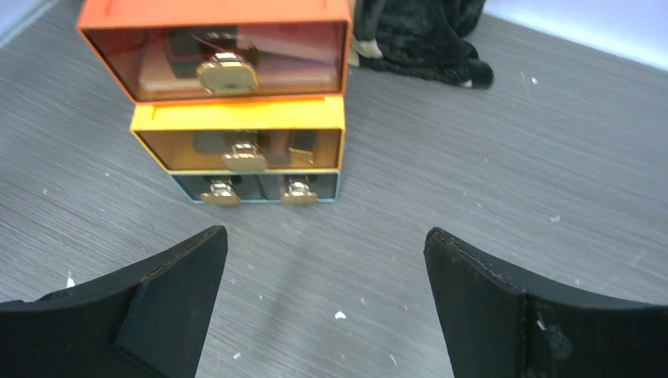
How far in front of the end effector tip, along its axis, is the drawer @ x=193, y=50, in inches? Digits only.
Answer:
5.3
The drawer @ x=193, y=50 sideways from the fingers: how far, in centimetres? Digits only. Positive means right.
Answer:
-8.7
